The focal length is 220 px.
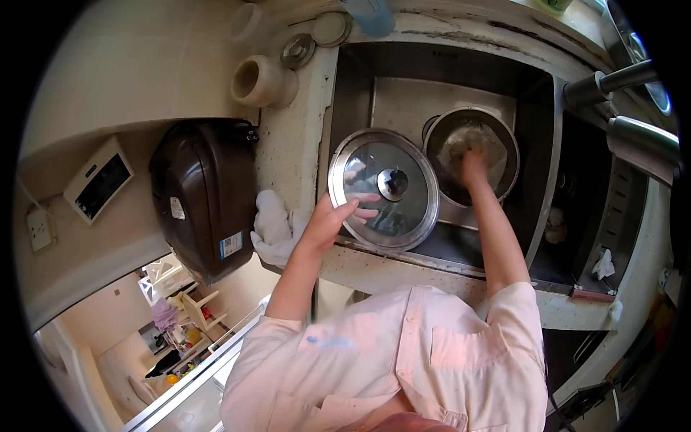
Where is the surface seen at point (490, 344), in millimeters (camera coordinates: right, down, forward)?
(171, 151, 196)

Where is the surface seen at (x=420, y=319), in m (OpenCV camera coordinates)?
(0.098, 0.137, 0.273)

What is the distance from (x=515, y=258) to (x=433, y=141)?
32.4 cm

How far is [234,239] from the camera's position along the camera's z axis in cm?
40.9

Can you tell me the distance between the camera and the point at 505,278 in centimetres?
26.1

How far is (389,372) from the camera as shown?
7.92 inches

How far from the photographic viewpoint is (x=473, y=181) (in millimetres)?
381

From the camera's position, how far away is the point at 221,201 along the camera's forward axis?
0.34m

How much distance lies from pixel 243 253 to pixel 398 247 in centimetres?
33.8

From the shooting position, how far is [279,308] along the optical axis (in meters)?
0.35

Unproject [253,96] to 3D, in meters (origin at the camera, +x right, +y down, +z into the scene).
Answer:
(-0.165, -0.213, 0.310)

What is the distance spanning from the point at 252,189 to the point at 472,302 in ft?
1.70

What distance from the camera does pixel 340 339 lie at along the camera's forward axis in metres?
0.25

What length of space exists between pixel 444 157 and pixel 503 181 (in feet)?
0.53

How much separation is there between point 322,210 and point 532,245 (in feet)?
1.26

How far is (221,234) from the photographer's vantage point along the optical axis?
36.6 centimetres

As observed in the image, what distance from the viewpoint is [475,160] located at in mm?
397
